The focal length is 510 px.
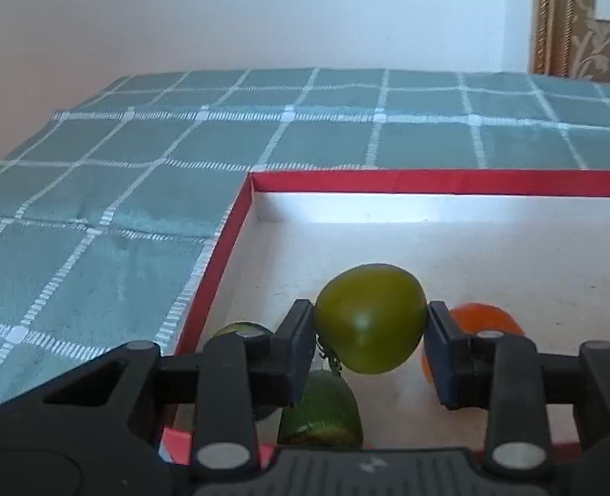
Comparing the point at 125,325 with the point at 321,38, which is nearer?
the point at 125,325

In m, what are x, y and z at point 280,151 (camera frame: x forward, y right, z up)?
(0.424, -0.022, 0.081)

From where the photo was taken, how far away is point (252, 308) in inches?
10.24

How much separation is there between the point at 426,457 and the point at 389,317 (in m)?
0.07

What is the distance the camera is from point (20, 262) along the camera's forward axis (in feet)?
1.01

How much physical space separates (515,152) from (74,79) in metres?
0.75

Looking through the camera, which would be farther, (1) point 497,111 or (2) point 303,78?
(2) point 303,78

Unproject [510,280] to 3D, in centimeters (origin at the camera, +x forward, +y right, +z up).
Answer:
(26.3, 11.2, -2.0)

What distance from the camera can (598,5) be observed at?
700mm

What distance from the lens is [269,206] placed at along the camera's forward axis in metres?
0.32

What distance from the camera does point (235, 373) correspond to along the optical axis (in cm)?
9.0

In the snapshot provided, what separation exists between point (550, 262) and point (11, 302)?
328mm

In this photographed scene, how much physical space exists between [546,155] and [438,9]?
20.24 inches

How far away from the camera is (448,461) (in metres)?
0.06

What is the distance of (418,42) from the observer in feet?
2.68

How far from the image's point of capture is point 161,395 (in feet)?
0.31

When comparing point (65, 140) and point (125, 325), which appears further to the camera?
point (65, 140)
